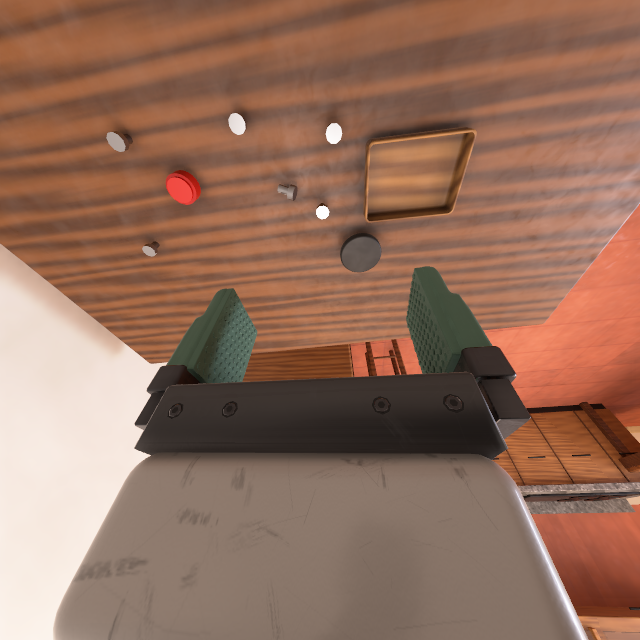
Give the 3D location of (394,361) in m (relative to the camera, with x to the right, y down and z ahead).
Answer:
(0.662, 0.369, 2.009)

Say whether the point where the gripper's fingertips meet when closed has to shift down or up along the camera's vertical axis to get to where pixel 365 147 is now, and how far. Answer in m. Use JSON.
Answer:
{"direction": "up", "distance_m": 0.288}

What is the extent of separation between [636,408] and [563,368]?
6.793 ft

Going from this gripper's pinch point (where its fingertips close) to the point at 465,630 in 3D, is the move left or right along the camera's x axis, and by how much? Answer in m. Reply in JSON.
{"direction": "right", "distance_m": 0.019}

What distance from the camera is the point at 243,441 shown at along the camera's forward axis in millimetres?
59

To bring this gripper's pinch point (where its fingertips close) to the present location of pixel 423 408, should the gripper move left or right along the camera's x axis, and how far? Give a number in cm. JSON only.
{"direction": "right", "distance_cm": 2.4}

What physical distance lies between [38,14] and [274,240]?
405 millimetres

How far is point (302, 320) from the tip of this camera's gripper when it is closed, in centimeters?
57.5

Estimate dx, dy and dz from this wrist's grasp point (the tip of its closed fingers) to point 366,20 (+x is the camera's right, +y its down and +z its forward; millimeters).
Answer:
(59, -386, 167)

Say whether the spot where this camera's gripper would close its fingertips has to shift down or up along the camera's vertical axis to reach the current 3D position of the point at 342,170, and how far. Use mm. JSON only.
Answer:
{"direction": "up", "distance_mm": 268}

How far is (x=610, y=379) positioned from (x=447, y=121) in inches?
153.35

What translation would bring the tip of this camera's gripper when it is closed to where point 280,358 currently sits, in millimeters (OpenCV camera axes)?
(-285, 284, 1486)

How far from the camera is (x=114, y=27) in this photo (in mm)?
301

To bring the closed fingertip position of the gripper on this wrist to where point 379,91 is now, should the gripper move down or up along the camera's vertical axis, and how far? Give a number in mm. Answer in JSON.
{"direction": "up", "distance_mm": 340}

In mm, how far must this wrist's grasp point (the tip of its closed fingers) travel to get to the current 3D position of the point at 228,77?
427

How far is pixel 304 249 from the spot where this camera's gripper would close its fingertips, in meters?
0.43

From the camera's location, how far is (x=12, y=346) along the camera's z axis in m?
0.63

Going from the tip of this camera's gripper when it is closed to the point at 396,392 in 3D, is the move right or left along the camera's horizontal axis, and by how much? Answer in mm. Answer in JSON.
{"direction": "right", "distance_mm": 19}

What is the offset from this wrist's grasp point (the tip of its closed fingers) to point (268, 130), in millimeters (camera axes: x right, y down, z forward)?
(-88, -308, 246)

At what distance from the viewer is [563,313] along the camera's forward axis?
5.916 feet
